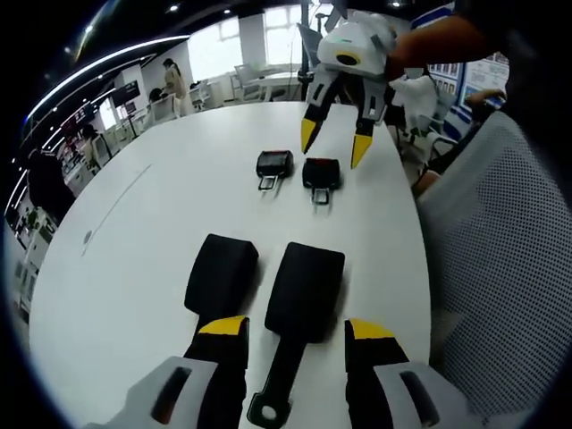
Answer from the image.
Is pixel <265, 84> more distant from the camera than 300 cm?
No
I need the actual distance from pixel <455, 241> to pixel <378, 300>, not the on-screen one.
12.0 cm
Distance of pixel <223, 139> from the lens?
35.8 cm
